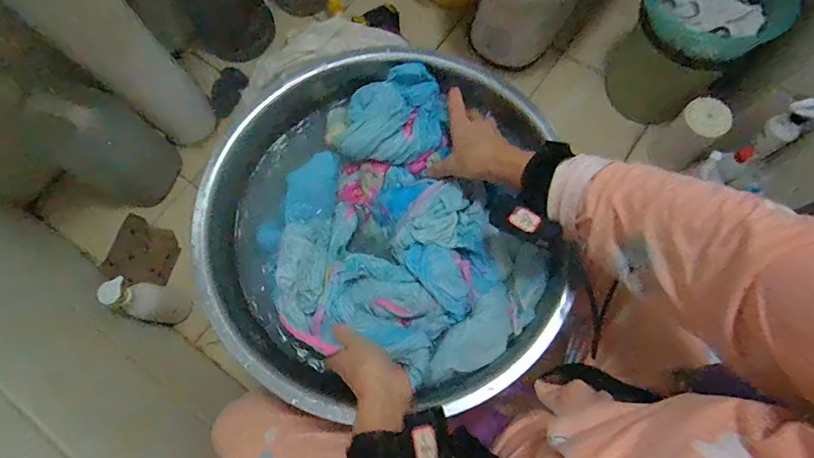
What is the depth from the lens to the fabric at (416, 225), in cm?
55.4
